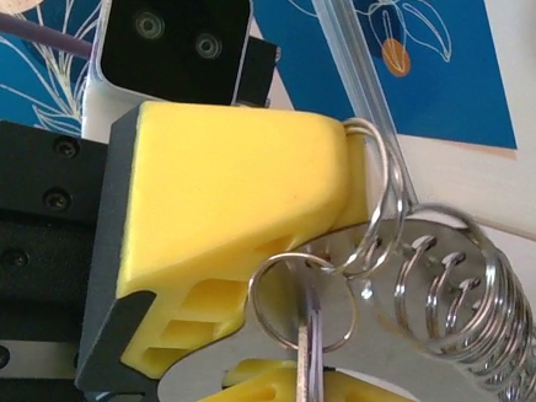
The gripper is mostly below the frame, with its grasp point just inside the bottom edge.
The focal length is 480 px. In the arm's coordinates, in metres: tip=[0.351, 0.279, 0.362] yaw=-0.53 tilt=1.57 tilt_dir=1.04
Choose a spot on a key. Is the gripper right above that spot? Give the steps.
Key: at (307, 375)
Going straight down, the gripper lands at: (313, 393)
Error right in the image ≈ 0.005 m
Error up in the image ≈ -0.012 m (measured in the arm's xy plane; from this camera angle, the point appears above the landing spot)
Image right, in the arm's axes = (cos(yaw), sin(yaw)) = (cos(-0.53), sin(-0.53)) = (0.863, -0.506)
Image up, in the arm's axes = (-sin(yaw), cos(yaw)) = (0.506, 0.863)
Move = error right · image right + error up · image up = 0.005 · (0.863, -0.506) + (-0.012) · (0.506, 0.863) = (-0.002, -0.013) m
Goal = tip + move = (0.351, 0.279) + (-0.002, -0.013) = (0.349, 0.266) m
Length of the move = √((-0.002)² + (-0.013)²) = 0.013 m
Lined up (within 0.02 m)? 0.013 < 0.02, so yes
